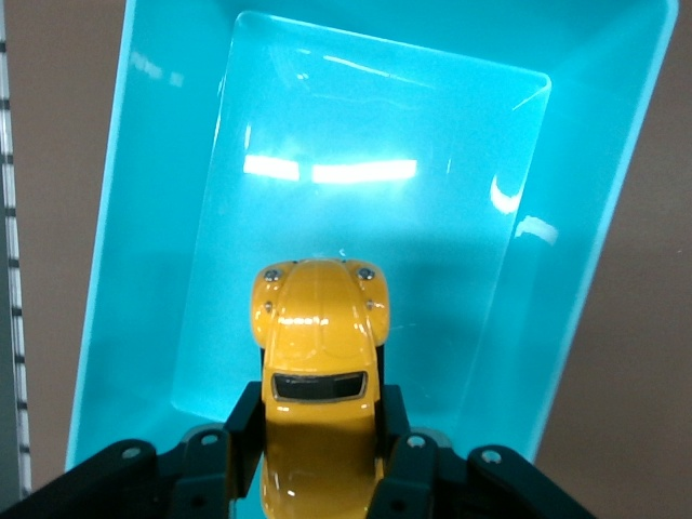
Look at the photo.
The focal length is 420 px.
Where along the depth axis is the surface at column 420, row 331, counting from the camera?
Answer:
12.2 inches
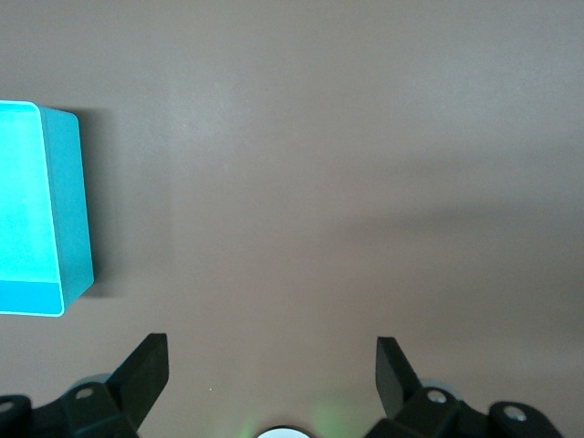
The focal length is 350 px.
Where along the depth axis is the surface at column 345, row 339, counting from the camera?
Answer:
25.9 inches
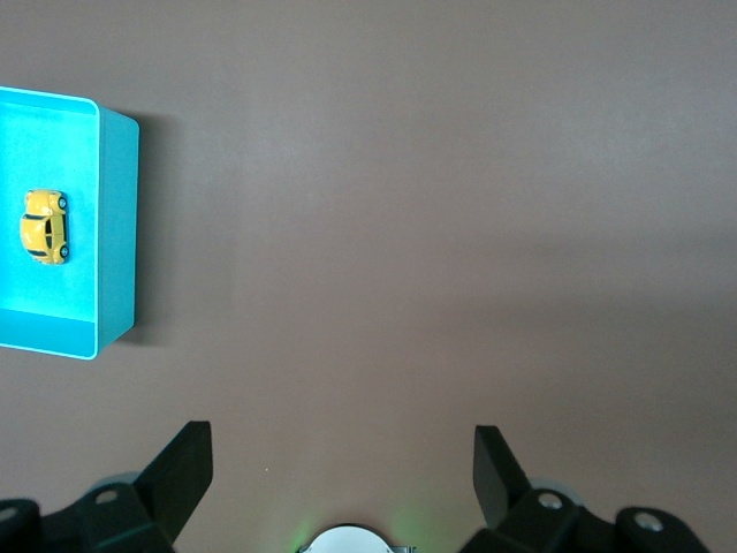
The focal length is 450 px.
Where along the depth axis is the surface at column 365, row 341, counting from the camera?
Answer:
25.6 inches
